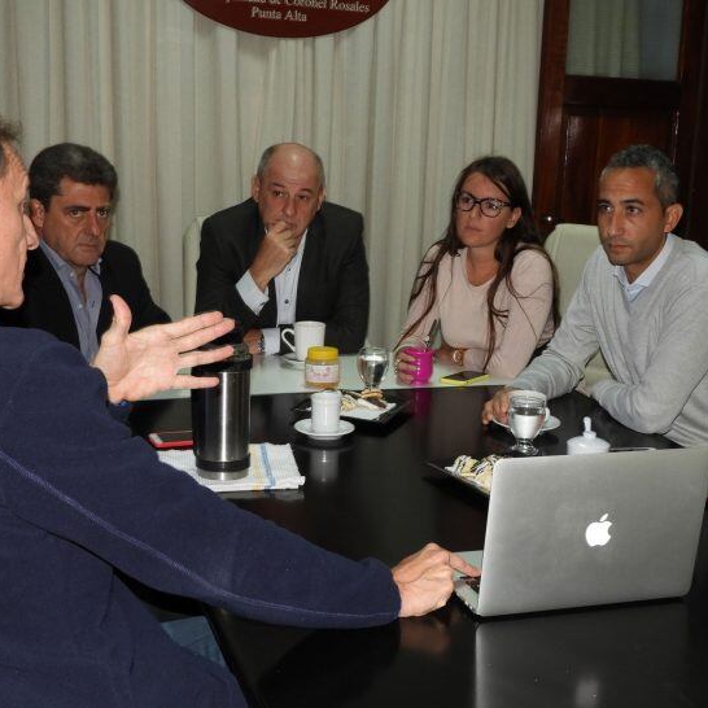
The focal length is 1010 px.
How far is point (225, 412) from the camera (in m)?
1.710
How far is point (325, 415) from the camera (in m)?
1.960
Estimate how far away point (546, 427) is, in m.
2.098
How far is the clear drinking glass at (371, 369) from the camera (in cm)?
239.3
